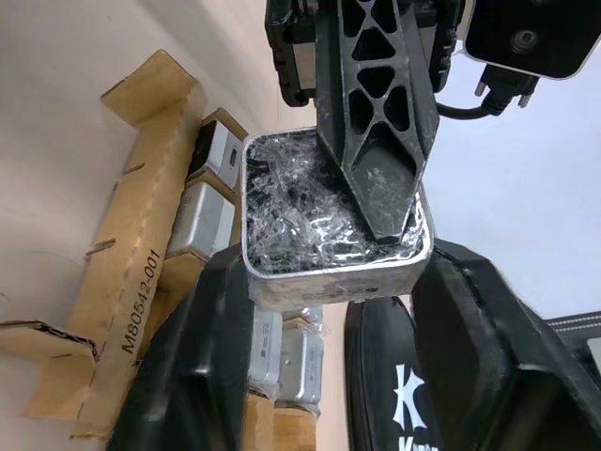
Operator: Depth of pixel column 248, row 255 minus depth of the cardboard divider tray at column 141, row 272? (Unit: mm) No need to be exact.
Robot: -60 millimetres.
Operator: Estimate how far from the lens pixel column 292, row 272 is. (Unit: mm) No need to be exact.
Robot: Somewhere near 78 millimetres.
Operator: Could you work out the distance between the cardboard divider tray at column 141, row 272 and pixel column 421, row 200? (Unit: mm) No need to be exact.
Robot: I get 108 millimetres.
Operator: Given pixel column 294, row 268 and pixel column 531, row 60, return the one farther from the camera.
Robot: Pixel column 531, row 60 lies farther out.
